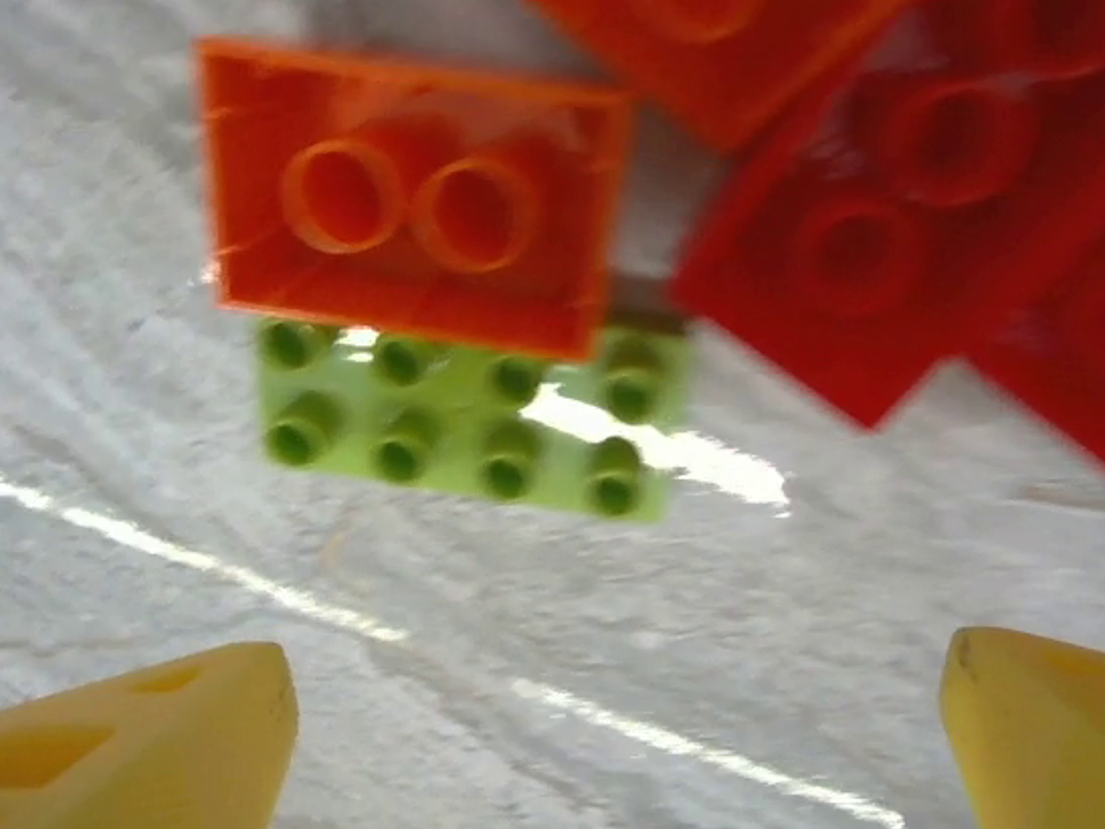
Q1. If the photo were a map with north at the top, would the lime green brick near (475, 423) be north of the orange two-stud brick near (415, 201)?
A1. no

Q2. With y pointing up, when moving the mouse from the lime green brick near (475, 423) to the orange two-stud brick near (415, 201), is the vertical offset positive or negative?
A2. positive

